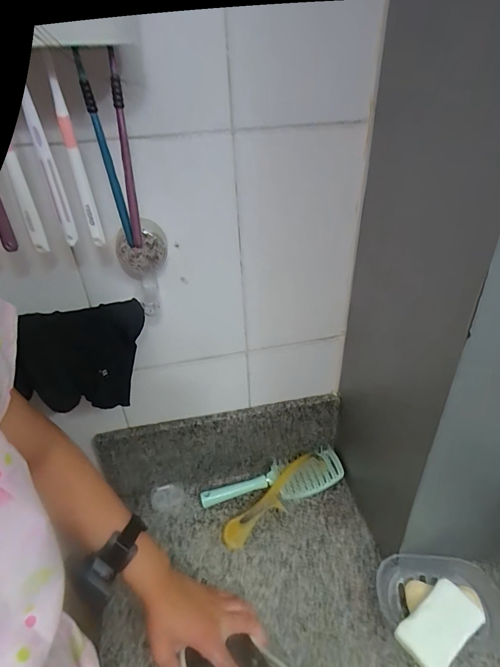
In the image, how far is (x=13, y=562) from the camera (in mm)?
275

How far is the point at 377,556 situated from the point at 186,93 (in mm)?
662

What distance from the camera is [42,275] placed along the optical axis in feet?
1.465

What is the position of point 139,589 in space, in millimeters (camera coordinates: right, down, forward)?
(-130, 300, 438)

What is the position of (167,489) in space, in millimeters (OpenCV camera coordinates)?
(-140, 266, 636)

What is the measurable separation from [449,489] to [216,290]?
43.7 cm

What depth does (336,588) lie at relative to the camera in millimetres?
527

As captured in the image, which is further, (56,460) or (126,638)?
(126,638)

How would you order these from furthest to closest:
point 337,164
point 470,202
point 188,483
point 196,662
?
1. point 188,483
2. point 196,662
3. point 337,164
4. point 470,202

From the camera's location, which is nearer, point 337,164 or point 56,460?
point 337,164

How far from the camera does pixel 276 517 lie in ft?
2.013

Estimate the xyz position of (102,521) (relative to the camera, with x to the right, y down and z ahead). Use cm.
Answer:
(-17.1, 21.7, 43.2)

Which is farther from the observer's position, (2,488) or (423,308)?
(423,308)

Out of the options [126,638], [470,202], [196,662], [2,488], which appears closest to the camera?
[2,488]

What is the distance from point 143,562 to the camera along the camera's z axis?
0.449 metres

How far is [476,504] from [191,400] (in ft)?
1.439

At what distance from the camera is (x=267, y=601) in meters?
0.519

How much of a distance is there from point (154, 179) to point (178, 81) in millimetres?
119

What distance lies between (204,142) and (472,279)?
34.1 cm

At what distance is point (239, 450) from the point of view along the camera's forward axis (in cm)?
65.1

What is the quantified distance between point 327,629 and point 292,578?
7.4 cm

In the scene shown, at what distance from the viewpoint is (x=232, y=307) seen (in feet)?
1.702

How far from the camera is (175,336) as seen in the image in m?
0.521
